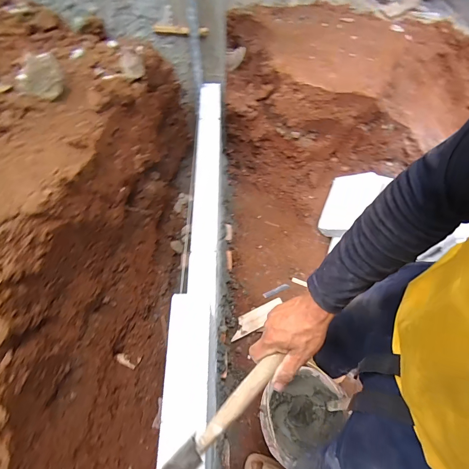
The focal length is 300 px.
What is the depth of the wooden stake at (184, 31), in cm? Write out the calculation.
Edges: (152, 28), (208, 32)
Actual span ≈ 21.1 cm
Apparent span = √((208 - 152)² + (32 - 28)²) = 56 px
Depth = focal length × actual span / apparent span = 300 × 21.1 / 56 = 113.0 cm
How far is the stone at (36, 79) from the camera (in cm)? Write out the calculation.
Edges: (15, 77), (63, 77)
Actual span ≈ 14.1 cm
Apparent span = 63 - 15 = 48 px
Depth = focal length × actual span / apparent span = 300 × 14.1 / 48 = 88.1 cm
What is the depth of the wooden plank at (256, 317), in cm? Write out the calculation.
Edges: (230, 341), (280, 298)
Actual span ≈ 28.0 cm
Apparent span = √((280 - 230)² + (341 - 298)²) = 66 px
Depth = focal length × actual span / apparent span = 300 × 28.0 / 66 = 127.3 cm
